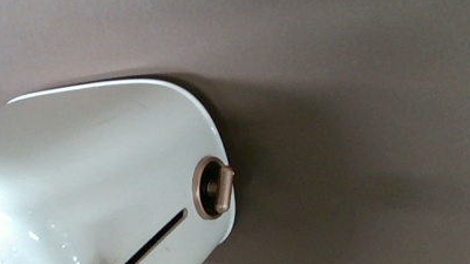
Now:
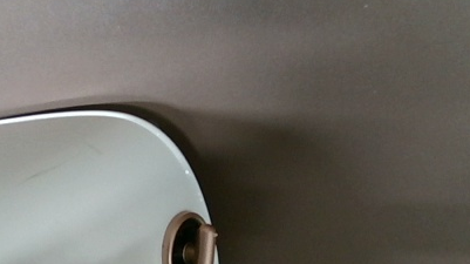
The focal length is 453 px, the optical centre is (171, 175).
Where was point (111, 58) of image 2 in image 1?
[152, 37]
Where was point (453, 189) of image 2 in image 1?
[414, 136]
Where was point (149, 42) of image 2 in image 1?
[183, 25]
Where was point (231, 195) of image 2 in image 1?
[246, 147]
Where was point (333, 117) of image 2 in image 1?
[325, 82]
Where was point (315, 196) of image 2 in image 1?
[312, 146]
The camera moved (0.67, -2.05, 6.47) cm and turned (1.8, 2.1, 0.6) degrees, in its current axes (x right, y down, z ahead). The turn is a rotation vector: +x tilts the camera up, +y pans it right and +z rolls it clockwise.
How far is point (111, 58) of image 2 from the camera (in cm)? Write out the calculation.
In image 1: (152, 37)
Lens distortion: small
With the camera's turn undone = (152, 37) rotated by (-1.8, -2.1, -0.6) degrees = (134, 52)
Disparity in x = 134 - 111 = 23 px
Pixels from centre = 134 - 171 = -37 px
Depth = (focal length · move right - pixels from centre · move ahead) / disparity = (453 · 0.67 - (-37) · 6.47) / 23 = (303.51 - (-239.39)) / 23 = 542.9 / 23 = 23.6 cm
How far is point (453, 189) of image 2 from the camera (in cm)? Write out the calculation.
In image 1: (414, 136)
Lens distortion: small
With the camera's turn undone = (414, 136) rotated by (-1.8, -2.1, -0.6) degrees = (392, 148)
Disparity in x = 392 - 453 = -61 px
Pixels from centre = 392 - 171 = 221 px
Depth = (focal length · move right - pixels from centre · move ahead) / disparity = (453 · 0.67 - 221 · 6.47) / (-61) = (303.51 - 1429.87) / (-61) = -1126.36 / (-61) = 18.5 cm
